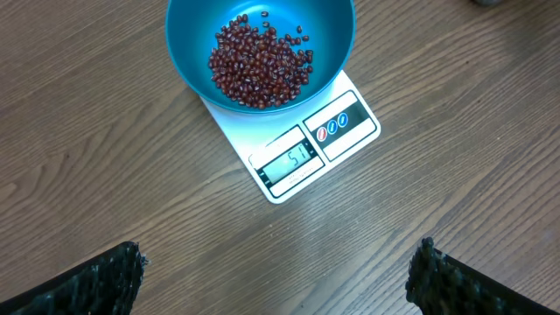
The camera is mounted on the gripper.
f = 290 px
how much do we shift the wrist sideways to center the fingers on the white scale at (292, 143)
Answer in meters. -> Should be 0.013 meters right.
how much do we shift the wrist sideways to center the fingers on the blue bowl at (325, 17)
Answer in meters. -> Should be 0.046 meters right.
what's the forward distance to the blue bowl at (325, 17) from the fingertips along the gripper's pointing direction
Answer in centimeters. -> Still 25.6 centimeters.
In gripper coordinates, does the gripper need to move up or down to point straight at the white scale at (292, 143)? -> It's down in the gripper's frame.
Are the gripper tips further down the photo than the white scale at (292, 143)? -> Yes.
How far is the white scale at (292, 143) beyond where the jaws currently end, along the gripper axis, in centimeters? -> About 22.0 centimeters along the axis.
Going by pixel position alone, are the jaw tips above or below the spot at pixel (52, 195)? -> The jaw tips appear below the spot at pixel (52, 195) in the photo.
